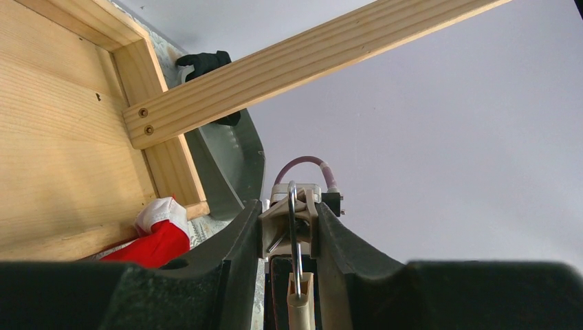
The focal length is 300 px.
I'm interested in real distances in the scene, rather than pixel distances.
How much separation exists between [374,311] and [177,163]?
0.328 m

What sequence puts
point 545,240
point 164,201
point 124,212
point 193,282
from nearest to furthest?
point 193,282 → point 164,201 → point 124,212 → point 545,240

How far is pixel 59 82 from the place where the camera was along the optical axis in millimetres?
265

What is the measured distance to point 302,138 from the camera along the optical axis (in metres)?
0.868

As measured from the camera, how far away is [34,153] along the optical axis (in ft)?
0.711

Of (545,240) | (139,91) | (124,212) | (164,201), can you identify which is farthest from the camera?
(545,240)

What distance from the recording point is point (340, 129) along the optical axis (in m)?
0.855

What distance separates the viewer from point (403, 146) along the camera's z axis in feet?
2.747

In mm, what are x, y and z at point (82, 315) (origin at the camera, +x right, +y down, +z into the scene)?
(-22, 15, 31)

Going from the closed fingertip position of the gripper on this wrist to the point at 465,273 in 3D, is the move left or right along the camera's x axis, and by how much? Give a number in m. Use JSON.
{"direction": "right", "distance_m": 0.022}

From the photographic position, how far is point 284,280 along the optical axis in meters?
0.225

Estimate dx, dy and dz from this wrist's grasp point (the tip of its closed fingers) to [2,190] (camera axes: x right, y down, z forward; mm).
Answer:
(-183, -5, 38)

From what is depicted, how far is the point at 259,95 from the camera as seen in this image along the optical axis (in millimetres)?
309

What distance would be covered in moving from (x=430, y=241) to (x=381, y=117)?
38.2cm

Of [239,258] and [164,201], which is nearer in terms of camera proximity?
[239,258]

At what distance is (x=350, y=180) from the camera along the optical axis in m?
0.856

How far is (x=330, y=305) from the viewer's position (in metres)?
0.079

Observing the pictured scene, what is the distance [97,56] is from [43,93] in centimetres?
10.8

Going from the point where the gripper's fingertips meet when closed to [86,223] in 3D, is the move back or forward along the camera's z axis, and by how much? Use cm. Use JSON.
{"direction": "forward", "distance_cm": 9.0}

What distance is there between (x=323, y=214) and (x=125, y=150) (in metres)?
0.278

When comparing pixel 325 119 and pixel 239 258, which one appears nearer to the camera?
pixel 239 258

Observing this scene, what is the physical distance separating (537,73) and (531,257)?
19.82 inches

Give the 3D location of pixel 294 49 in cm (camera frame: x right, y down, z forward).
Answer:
(0.2, -12.2, 30.3)

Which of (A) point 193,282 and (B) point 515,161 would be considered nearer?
(A) point 193,282

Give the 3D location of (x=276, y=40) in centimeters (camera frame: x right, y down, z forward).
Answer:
(-4.3, -35.1, 81.6)

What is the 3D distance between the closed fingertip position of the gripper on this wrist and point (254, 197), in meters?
0.421

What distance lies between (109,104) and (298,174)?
1.965 ft
